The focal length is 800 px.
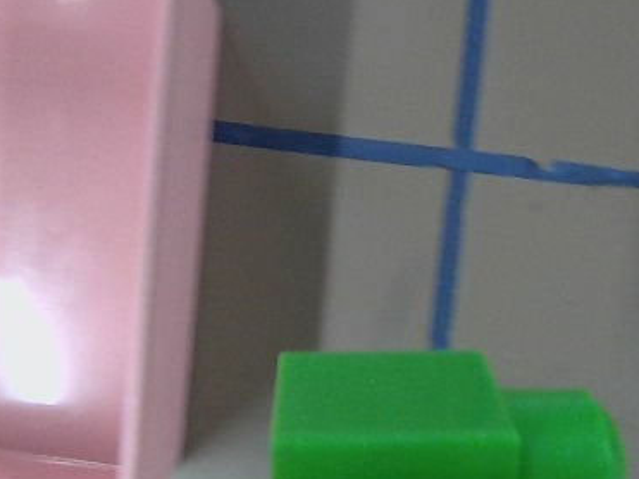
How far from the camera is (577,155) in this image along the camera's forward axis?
0.362m

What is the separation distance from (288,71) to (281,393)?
0.855 feet

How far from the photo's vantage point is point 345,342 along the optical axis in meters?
0.372

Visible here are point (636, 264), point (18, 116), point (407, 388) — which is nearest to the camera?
point (407, 388)

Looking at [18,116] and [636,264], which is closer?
[636,264]

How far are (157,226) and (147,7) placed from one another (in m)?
0.140

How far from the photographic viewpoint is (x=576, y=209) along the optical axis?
0.362 meters

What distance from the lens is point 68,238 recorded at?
381 millimetres

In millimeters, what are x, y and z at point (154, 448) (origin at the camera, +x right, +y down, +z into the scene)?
(-66, 84, 323)

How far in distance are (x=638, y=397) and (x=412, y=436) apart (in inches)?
10.94

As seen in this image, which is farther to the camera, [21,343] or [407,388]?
[21,343]

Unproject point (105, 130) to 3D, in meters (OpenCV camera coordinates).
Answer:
(-0.097, -0.050, 0.379)

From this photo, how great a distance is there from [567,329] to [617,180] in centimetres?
7.3

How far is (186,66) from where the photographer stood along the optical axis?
313 mm

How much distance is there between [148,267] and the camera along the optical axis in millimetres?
276

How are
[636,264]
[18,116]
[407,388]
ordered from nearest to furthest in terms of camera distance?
1. [407,388]
2. [636,264]
3. [18,116]

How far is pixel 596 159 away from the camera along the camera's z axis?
1.184 feet

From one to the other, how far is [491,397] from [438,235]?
0.241 meters

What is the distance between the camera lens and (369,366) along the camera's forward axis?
14.2 cm

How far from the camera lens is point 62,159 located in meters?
0.381

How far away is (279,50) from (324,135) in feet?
0.143

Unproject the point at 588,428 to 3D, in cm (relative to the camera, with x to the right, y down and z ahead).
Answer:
(4.5, 3.1, 12.9)

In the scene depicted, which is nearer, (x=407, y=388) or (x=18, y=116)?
(x=407, y=388)
